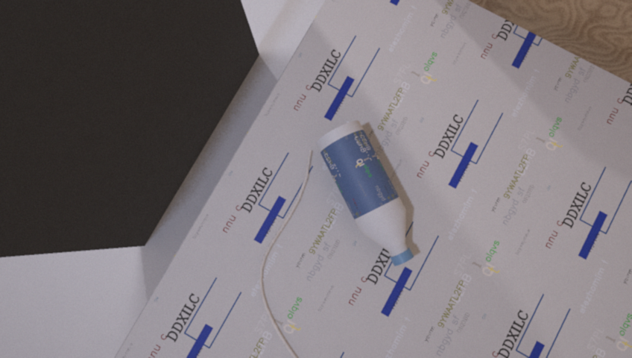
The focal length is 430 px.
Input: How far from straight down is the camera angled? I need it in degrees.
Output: Roughly 7 deg
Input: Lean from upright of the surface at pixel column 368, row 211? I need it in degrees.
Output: Roughly 62 deg
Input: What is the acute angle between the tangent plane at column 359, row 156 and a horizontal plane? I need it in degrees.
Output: Roughly 12 deg
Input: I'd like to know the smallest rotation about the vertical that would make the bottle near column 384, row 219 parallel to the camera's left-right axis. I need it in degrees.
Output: Roughly 63 deg
